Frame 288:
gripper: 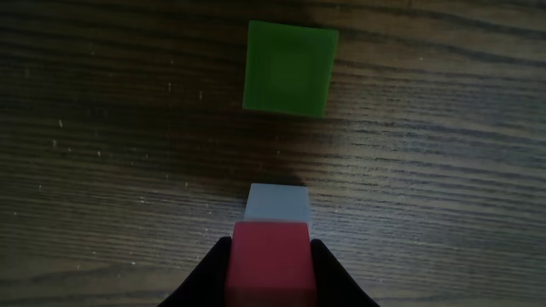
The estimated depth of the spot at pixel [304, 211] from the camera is 11.0 cm.
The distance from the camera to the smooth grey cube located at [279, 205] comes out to 11.3 cm.
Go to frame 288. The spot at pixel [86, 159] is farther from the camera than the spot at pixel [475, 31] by 2.8 cm.
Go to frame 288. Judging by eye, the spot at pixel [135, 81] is 11.2 cm from the camera.
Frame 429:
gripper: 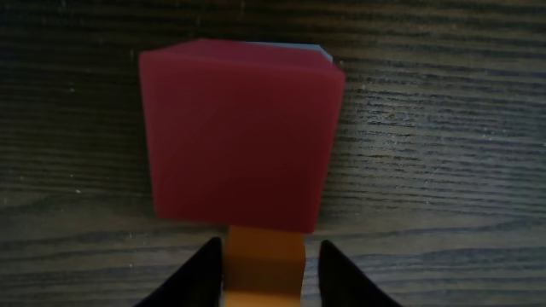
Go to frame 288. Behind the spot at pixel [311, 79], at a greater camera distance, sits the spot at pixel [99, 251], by 6.4 cm.
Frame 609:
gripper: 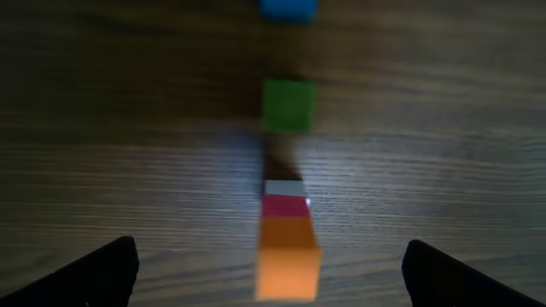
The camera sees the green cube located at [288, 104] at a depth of 14.3 cm.
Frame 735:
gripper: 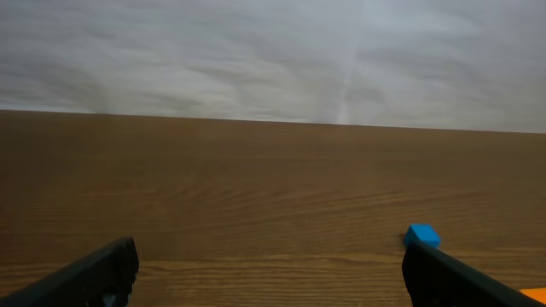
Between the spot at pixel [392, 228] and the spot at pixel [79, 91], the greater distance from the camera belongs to the spot at pixel [79, 91].
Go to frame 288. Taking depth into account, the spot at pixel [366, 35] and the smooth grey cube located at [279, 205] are 7.3 cm apart.
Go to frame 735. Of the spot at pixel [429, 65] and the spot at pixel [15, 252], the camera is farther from the spot at pixel [429, 65].
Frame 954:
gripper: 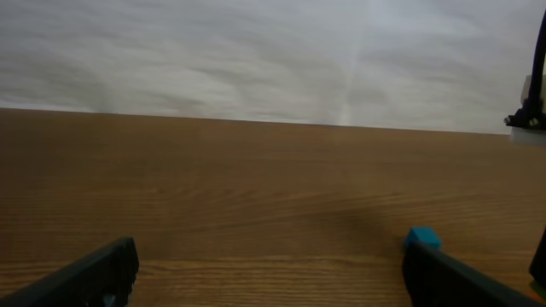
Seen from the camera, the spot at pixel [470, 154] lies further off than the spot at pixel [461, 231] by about 22.4 cm.
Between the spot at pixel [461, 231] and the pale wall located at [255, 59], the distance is 47.2 cm.
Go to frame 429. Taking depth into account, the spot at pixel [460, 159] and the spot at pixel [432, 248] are 4.0 cm apart.
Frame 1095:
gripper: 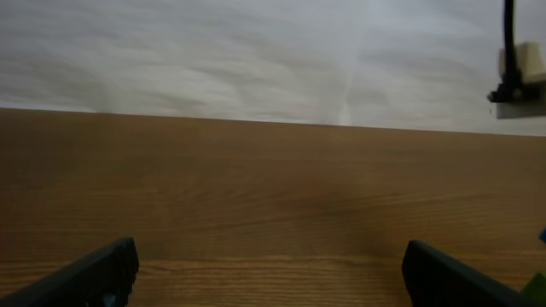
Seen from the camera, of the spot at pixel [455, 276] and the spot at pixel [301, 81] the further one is the spot at pixel [301, 81].
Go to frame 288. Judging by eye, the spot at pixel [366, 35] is 10.1 cm from the camera.
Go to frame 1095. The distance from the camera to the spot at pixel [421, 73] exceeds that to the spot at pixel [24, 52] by 10.5 cm.
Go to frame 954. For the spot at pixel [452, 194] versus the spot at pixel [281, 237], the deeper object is the spot at pixel [452, 194].
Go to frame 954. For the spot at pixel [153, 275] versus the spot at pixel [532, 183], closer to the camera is the spot at pixel [153, 275].
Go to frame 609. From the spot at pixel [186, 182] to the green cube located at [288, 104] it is 8.9 cm.
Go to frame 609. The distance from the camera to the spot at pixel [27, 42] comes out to 15.6 cm.
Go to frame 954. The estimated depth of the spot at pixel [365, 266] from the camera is 31.4 cm.
